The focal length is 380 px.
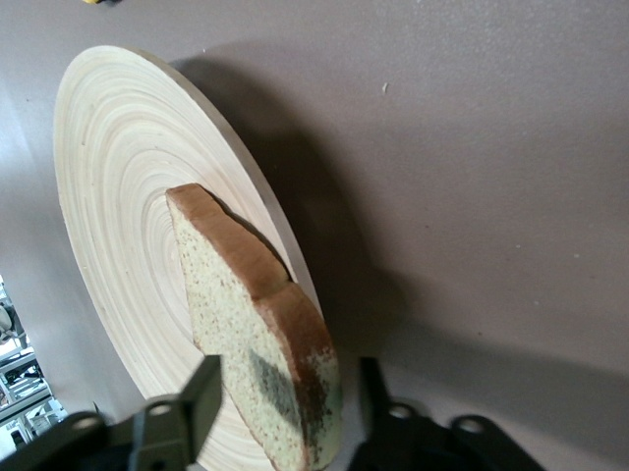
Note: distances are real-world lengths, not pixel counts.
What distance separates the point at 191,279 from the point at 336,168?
10.1 cm

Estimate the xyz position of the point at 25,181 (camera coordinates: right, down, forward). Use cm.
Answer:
(-42.3, -8.1, 54.6)

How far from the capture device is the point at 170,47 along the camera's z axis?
22.1 cm

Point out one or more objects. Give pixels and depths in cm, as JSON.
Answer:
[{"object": "plate", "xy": [129, 185], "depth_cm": 27.2}, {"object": "bread", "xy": [264, 343], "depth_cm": 14.1}]

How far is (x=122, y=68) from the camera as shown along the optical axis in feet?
0.618

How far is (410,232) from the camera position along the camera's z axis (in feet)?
0.512

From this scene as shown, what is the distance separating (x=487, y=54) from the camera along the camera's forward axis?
117mm

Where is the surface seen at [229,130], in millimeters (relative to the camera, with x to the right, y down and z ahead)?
(-35, -43, 152)

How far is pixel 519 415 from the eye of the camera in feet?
0.493

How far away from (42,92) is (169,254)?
25.8cm

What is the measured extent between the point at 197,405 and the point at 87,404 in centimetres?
85.6

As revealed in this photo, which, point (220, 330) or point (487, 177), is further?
point (220, 330)

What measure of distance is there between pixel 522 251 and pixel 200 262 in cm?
13.6

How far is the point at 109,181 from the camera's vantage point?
0.282 m

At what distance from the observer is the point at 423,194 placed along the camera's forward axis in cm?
14.7

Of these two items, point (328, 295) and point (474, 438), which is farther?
point (328, 295)

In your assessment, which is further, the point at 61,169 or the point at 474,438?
the point at 61,169

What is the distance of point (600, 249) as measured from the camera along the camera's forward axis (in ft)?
0.376
